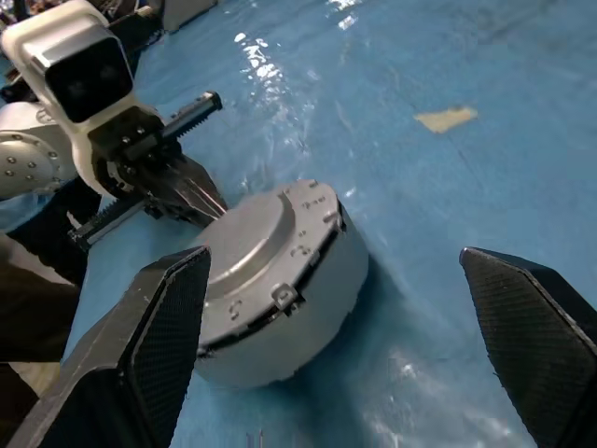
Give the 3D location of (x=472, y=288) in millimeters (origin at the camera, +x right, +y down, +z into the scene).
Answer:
(46, 16, 96)

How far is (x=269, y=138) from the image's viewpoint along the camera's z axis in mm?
305

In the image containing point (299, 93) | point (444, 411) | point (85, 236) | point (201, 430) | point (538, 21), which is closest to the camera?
point (444, 411)

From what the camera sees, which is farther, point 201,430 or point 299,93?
point 299,93

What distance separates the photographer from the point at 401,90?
0.875ft

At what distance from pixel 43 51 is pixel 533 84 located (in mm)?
254

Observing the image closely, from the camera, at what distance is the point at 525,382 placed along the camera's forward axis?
74 millimetres

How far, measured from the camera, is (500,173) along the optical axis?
18.0 centimetres

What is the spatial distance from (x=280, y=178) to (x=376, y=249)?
10.3 centimetres

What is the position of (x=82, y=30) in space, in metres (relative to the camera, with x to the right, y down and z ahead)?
(-0.098, -0.090, 0.166)

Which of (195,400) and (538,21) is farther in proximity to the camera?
(538,21)

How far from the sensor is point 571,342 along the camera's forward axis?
62 mm

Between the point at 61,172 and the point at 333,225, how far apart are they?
0.238 m

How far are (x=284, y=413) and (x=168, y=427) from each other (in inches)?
3.72

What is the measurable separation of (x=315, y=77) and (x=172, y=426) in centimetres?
32.6

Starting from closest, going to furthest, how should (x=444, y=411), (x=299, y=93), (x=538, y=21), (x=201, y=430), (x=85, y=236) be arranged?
(x=444, y=411) < (x=201, y=430) < (x=85, y=236) < (x=538, y=21) < (x=299, y=93)

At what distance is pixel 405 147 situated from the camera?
225 millimetres

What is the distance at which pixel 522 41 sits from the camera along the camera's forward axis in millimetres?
240

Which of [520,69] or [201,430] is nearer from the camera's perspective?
[201,430]

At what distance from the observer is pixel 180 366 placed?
7.6 cm

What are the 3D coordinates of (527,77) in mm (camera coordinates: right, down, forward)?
(137, -89, 216)

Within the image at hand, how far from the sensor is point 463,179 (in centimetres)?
18.8
